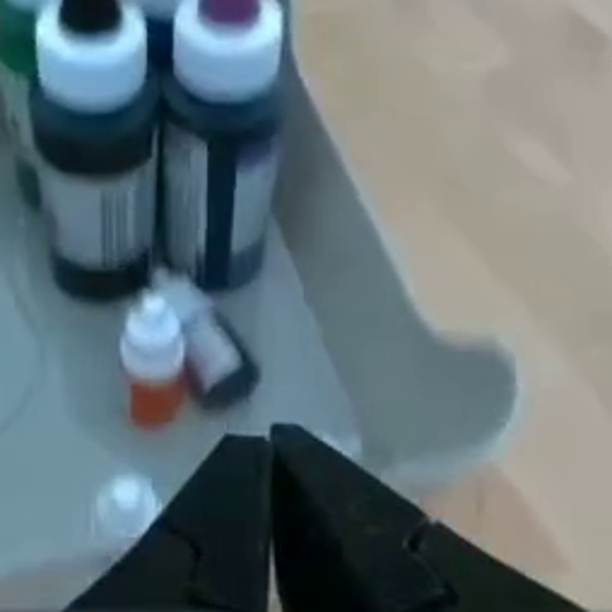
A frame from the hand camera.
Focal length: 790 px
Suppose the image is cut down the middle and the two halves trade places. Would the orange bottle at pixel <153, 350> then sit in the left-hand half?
no
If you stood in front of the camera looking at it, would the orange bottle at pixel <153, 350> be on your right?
yes
